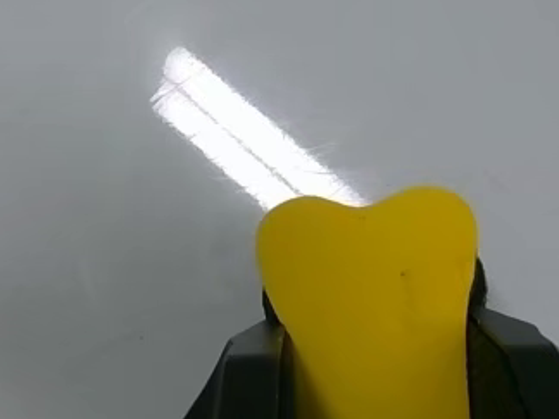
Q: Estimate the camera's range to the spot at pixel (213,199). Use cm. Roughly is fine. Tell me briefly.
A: Estimated at 12cm.
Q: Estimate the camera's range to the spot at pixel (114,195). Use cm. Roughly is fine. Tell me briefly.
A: Estimated at 12cm.
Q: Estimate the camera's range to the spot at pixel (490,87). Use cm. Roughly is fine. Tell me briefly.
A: Estimated at 12cm.
